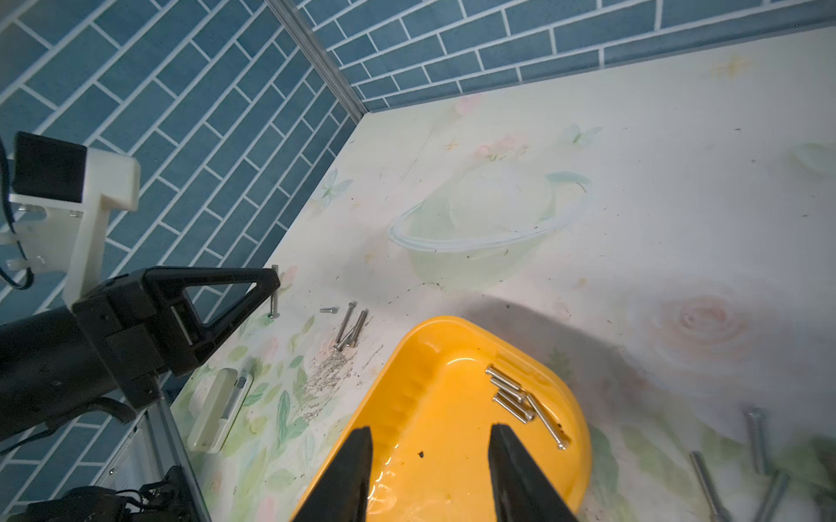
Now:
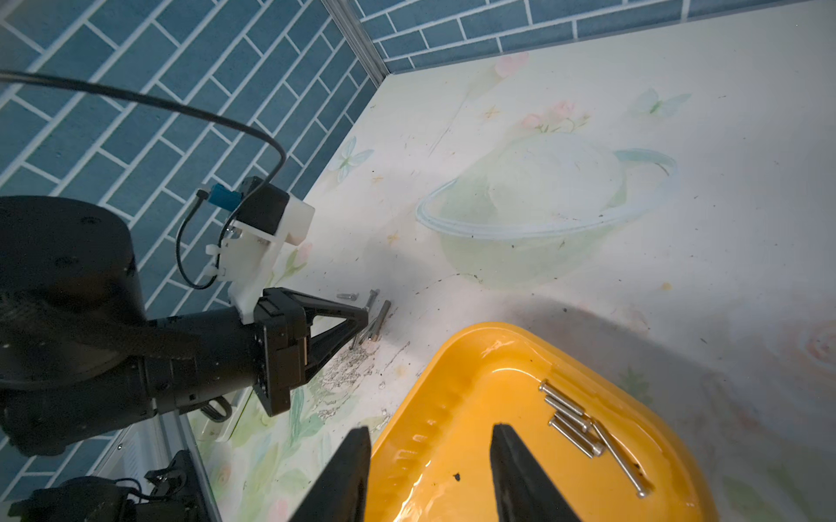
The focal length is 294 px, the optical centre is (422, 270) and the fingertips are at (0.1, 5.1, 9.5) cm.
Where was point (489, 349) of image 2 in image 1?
[444, 342]
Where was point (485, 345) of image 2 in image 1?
[440, 338]
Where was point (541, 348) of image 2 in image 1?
[485, 338]
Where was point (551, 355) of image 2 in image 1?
[493, 343]
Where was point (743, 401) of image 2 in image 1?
[636, 365]
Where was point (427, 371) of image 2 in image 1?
[389, 362]
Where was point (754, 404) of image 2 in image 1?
[643, 367]
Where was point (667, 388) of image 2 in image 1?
[583, 362]
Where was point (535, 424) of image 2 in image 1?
[483, 402]
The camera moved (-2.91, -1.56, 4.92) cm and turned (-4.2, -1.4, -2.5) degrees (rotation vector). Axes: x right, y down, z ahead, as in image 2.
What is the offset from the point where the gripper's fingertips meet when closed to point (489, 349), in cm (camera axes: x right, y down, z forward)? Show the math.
In image 1: (444, 342)
Lens distortion: small
Corrected for the turn = (444, 342) rotated by (4.2, 1.4, 2.5) degrees = (448, 321)
Shift in x = 448 - 489 = -41 px
Pixels from centre = 448 - 422 = 26 px
Depth = (focal length * move right - pixels from centre * move ahead) / shift = (294 * (-2.91) - 26 * 4.92) / (-41) = (-855.54 - 127.92) / (-41) = -983.46 / (-41) = 24.0 cm
Right of the camera ≈ 5.5 cm
Down from the camera ≈ 6.0 cm
From the fingertips = (right, down, depth) - fingertips = (5.5, 6.0, 24.0) - (0.1, 5.1, 9.5) = (5.4, 0.9, 14.5) cm
Would the fingertips close on that exact spot? no
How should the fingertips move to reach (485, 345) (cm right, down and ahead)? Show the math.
In image 1: (440, 338)
Lens distortion: small
Corrected for the turn = (440, 338) rotated by (4.2, 1.4, 2.5) degrees = (444, 317)
Shift in x = 444 - 485 = -41 px
Pixels from centre = 444 - 422 = 22 px
Depth = (focal length * move right - pixels from centre * move ahead) / shift = (294 * (-2.91) - 22 * 4.92) / (-41) = (-855.54 - 108.24) / (-41) = -963.78 / (-41) = 23.5 cm
Right of the camera ≈ 5.0 cm
Down from the camera ≈ 5.6 cm
From the fingertips = (right, down, depth) - fingertips = (5.0, 5.6, 23.5) - (0.1, 5.1, 9.5) = (4.9, 0.5, 14.0) cm
Would the fingertips close on that exact spot? no
